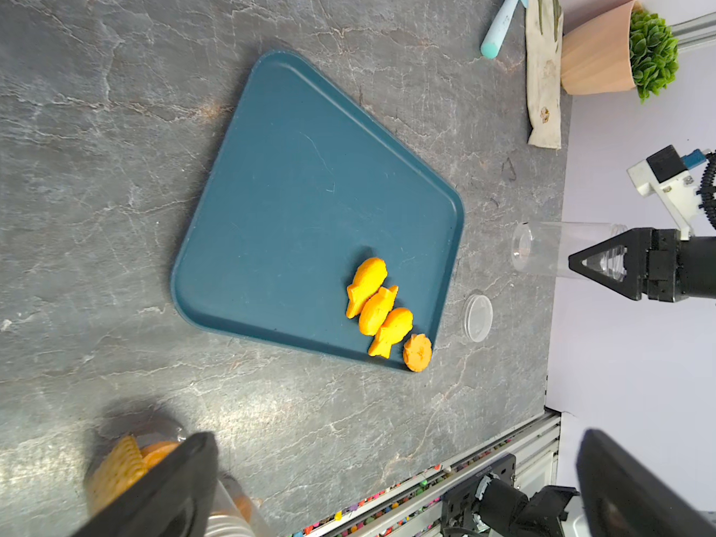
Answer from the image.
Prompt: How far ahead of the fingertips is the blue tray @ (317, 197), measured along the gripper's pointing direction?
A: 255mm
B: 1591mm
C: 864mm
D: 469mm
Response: A: 255mm

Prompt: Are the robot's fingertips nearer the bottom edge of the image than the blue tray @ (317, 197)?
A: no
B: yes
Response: B: yes

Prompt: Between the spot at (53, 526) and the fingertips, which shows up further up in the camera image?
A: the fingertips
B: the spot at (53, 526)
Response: A: the fingertips

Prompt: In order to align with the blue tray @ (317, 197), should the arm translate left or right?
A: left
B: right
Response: A: left

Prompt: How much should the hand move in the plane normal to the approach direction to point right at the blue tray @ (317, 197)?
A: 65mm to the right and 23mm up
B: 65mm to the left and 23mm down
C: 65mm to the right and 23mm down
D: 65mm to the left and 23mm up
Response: B: 65mm to the left and 23mm down

